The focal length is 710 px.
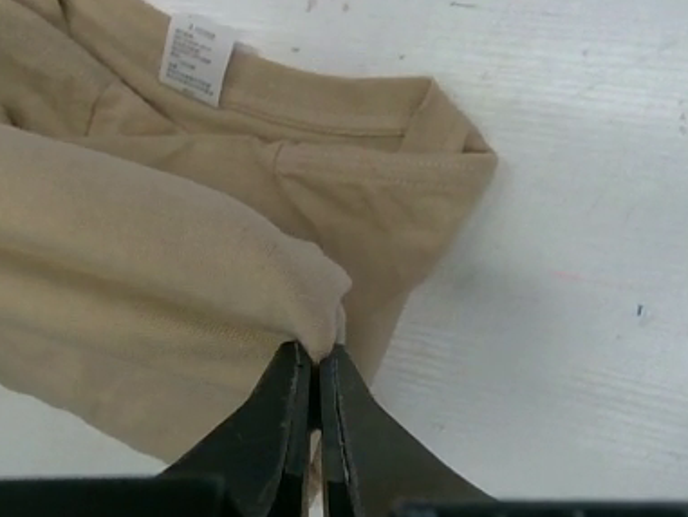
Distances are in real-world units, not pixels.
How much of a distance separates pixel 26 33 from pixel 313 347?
9.81 inches

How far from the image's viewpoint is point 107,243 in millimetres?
150

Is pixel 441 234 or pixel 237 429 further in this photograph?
pixel 441 234

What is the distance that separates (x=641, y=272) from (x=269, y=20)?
0.18 m

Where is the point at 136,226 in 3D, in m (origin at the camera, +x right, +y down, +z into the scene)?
(-0.044, -0.007, 0.148)

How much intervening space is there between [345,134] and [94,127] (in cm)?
11.2

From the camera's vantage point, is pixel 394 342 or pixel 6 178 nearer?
pixel 6 178

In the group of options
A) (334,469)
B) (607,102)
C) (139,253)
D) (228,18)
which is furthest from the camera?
(228,18)

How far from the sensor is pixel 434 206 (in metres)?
0.29

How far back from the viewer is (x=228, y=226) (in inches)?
5.67

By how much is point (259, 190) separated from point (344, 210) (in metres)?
0.04

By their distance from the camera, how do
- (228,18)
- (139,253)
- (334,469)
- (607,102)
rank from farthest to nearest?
(228,18) > (607,102) > (139,253) > (334,469)

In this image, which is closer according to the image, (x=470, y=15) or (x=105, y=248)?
(x=105, y=248)

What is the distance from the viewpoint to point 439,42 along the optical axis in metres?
0.29

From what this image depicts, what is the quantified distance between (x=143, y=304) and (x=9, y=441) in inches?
9.77

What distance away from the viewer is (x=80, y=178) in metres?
0.15

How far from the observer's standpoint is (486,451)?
0.30m

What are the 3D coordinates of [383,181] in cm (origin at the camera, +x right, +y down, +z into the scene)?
(1.6, -3.1, 28.6)

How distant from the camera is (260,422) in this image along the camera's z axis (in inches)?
3.85

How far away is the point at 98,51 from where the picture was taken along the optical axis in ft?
1.03

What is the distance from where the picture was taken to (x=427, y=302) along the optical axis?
303 mm

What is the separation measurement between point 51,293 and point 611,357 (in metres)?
0.22

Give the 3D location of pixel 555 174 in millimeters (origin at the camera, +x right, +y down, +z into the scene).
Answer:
(84, -33, 287)
